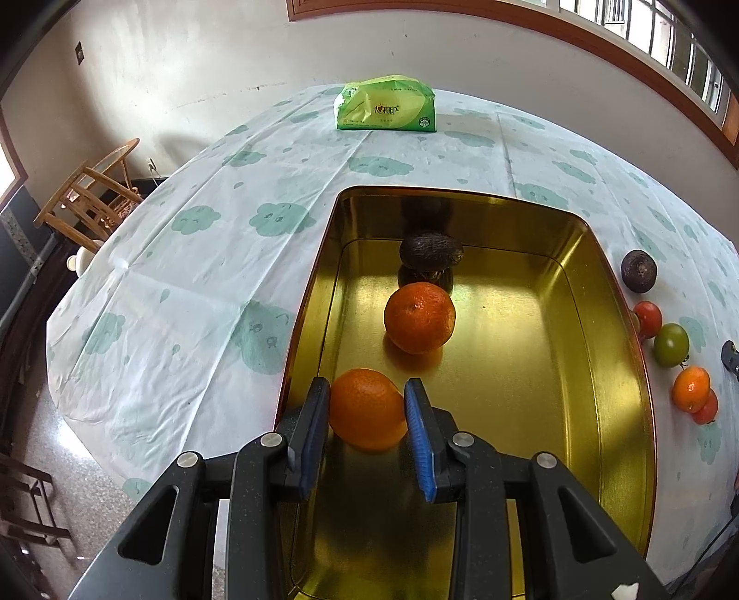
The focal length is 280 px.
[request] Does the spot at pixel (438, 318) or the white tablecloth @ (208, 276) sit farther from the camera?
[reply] The white tablecloth @ (208, 276) is the more distant one.
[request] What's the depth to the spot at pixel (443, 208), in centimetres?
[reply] Roughly 17.4 cm.
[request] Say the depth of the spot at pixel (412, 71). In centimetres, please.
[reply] 58.2 cm from the camera.
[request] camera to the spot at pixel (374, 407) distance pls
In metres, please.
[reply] Looks like 0.111 m.
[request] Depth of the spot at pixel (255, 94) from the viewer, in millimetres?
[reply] It's roughly 778 mm from the lens.
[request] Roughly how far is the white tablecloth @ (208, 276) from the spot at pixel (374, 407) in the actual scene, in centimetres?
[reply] Best guess: 17.1 cm.
